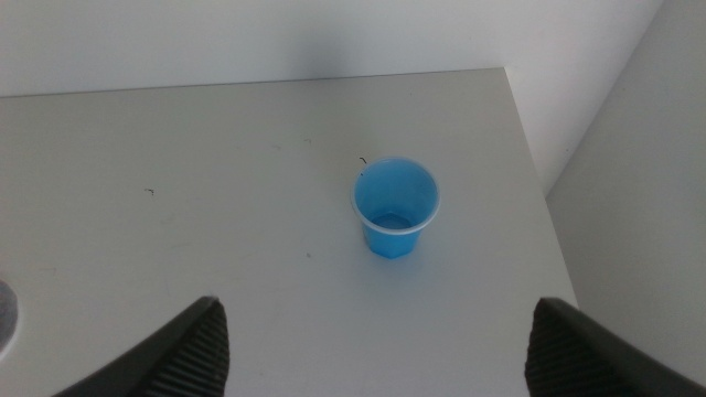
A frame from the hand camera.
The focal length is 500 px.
**Question:** distance the point at column 214, row 378 and the cup at column 395, row 204
Answer in mm.
**Answer:** 365

**Question:** Which one's further back, the point at column 134, row 76 or the cup at column 395, row 204?
**Answer:** point at column 134, row 76

**Question:** So how far away from us is the point at column 91, row 72 in this picture in mm?
**Answer:** 539

